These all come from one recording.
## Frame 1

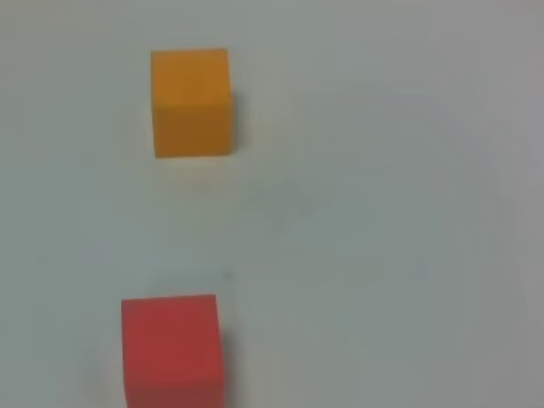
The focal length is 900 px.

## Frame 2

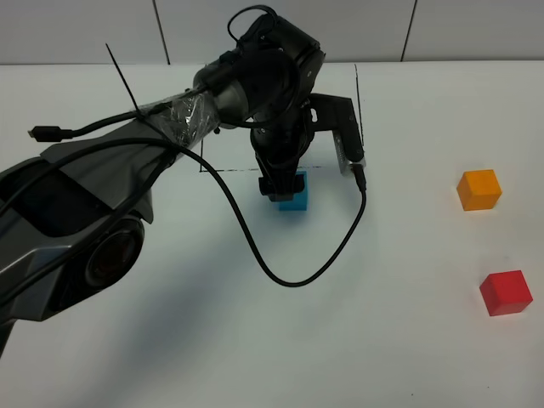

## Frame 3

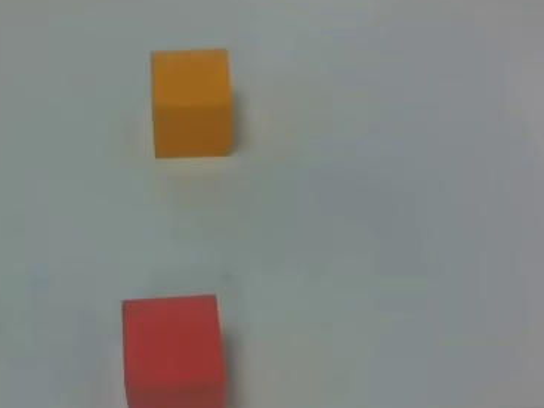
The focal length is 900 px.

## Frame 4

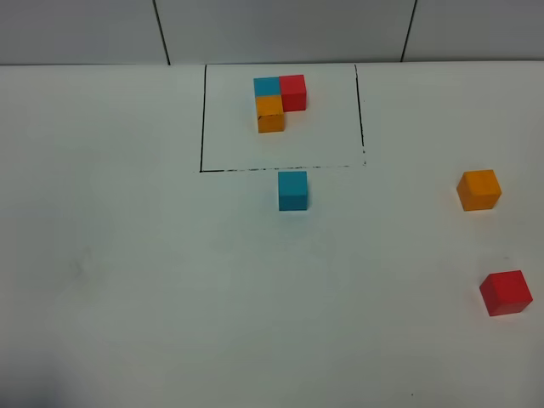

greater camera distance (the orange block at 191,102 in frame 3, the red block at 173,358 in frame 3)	The orange block
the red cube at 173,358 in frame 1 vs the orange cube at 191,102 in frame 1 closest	The red cube
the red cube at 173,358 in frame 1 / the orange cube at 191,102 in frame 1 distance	14 centimeters
